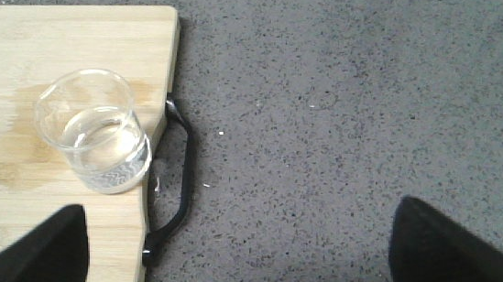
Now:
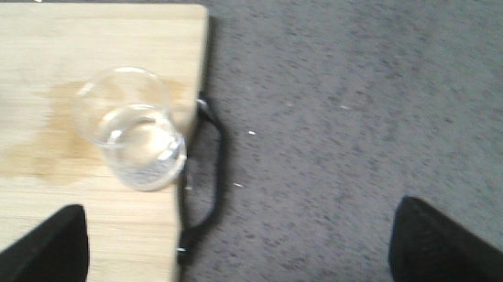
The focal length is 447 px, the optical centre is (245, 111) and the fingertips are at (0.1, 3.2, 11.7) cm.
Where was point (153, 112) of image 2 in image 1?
[119, 114]
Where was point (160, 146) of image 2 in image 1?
[126, 149]
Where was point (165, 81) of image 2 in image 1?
[131, 83]
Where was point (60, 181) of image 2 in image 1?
[23, 186]
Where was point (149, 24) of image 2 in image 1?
[118, 26]
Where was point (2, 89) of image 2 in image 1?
out of view
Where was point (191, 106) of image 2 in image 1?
[159, 108]
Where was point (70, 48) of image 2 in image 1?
[35, 50]
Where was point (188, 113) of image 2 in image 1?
[156, 114]
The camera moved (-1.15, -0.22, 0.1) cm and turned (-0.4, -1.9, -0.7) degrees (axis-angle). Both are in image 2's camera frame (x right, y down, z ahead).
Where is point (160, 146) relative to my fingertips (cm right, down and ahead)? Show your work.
In image 1: (126, 149)
Lens distortion: small
With the camera's turn undone = (126, 149) rotated by (0.4, 1.9, 0.7) degrees = (141, 144)
Parallax in x = 141 - 160 = -19 px
Pixels from centre = 141 - 245 = -104 px
Depth = (focal length * move right - pixels from centre * move ahead) / parallax = (447 * (-1.15) - (-104) * 0.1) / (-19) = (-514.05 - (-10.4)) / (-19) = -503.65 / (-19) = 26.5 cm
Right of the camera = (x - centre x) * depth / focal length = (160 - 245) * 26.5 / 447 = -5.0 cm
Down from the camera = (y - centre y) * depth / focal length = (146 - 111) * 26.5 / 447 = 2.1 cm
From the fingertips = (right, down, depth) - fingertips = (-5.0, 2.1, 26.5) - (0.1, 3.2, 11.7) = (-5.1, -1.1, 14.8) cm
Between the fingers? no
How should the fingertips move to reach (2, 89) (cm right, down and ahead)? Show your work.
In image 1: out of view, so can't triangulate
Depth: about 31.5 cm
Right of the camera: about -16.9 cm
Down from the camera: about -1.5 cm
From the fingertips = (right, down, depth) - fingertips = (-16.9, -1.5, 31.5) - (0.1, 3.2, 11.7) = (-17.0, -4.7, 19.8) cm
Between the fingers? no
